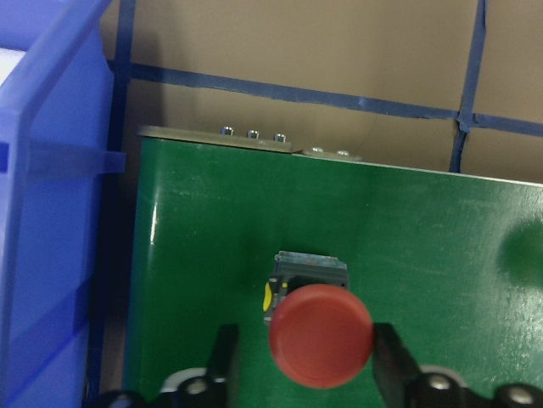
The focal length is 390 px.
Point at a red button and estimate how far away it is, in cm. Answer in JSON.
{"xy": [321, 329], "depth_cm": 14.5}
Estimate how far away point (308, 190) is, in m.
0.212
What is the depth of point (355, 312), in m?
0.146
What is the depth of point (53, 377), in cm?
21.4
